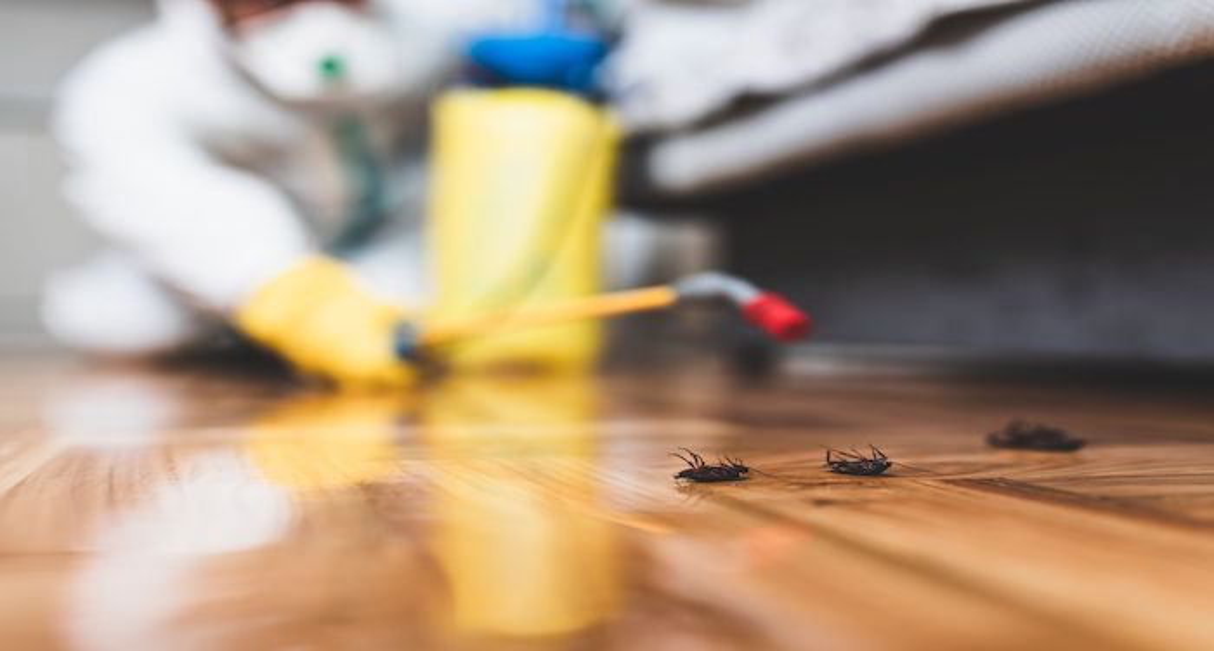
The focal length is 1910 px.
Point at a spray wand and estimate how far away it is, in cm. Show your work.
Pixel: (620, 302)
Endpoints: (398, 330), (800, 309)
Apparent size = sqrt((800 - 398)**2 + (330 - 309)**2) = 403 px
Physical size ~ 40.2 cm
Depth = focal length * physical size / apparent size = 1910 * 40.2 / 403 = 190.5 cm
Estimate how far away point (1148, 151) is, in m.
1.942
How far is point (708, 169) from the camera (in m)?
2.316
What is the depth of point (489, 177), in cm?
228.6
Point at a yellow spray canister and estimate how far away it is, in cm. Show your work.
Pixel: (521, 200)
Endpoints: (507, 363), (531, 37)
Apparent size = sqrt((531 - 507)**2 + (363 - 37)**2) = 327 px
Physical size ~ 39.2 cm
Depth = focal length * physical size / apparent size = 1910 * 39.2 / 327 = 229.0 cm
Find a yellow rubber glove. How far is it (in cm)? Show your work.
Pixel: (326, 325)
Endpoints: (257, 290), (415, 375)
Apparent size = sqrt((415 - 257)**2 + (375 - 290)**2) = 179 px
Physical size ~ 18.8 cm
Depth = focal length * physical size / apparent size = 1910 * 18.8 / 179 = 200.6 cm
